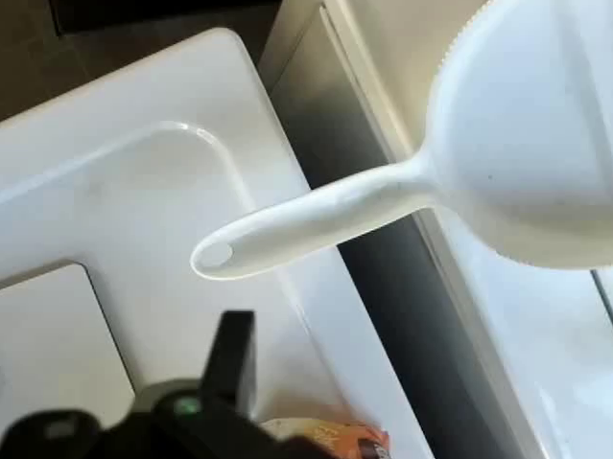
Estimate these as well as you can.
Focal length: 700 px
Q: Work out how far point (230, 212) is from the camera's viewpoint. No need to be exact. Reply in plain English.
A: The distance between the camera and point (230, 212) comes out to 431 millimetres.
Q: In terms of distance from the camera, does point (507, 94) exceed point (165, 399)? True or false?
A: True
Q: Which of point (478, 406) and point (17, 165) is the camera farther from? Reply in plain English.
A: In this photo, of point (478, 406) and point (17, 165), the more distant one is point (478, 406).
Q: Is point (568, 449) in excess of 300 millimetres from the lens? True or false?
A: True
